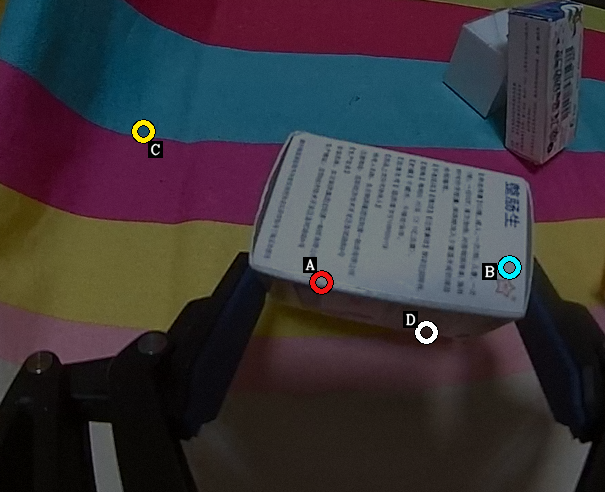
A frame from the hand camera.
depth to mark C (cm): 17.6
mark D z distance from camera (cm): 11.0
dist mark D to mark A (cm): 3.7
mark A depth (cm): 9.2
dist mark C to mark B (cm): 15.6
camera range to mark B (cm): 8.9
